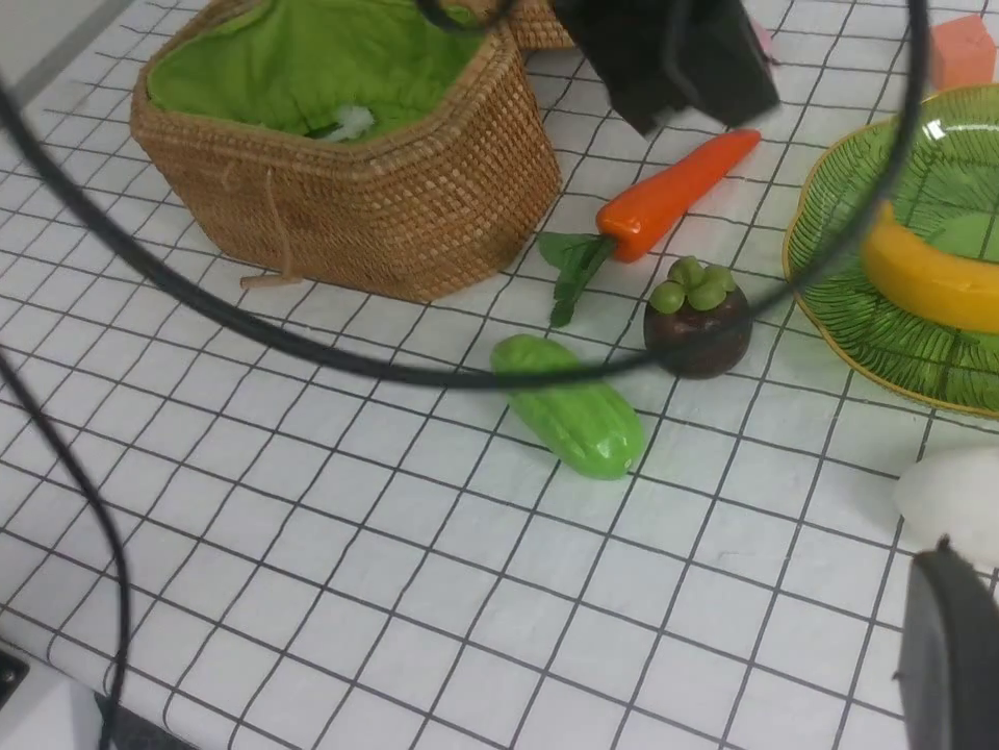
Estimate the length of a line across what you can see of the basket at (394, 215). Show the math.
Actual span ≈ 28.2 cm
Opposite edges: (130, 126), (559, 176)
Span in the image = √((559 - 130)² + (176 - 126)²) = 432 px
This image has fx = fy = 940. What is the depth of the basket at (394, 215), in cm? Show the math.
Distance = focal length · actual span / span in the image = 940 · 28.2 / 432 = 61.4 cm
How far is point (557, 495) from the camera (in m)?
0.534
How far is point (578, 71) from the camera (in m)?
0.759
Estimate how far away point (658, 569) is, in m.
0.494
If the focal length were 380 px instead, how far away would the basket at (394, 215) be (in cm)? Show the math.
Distance = focal length · actual span / span in the image = 380 · 28.2 / 432 = 24.8 cm
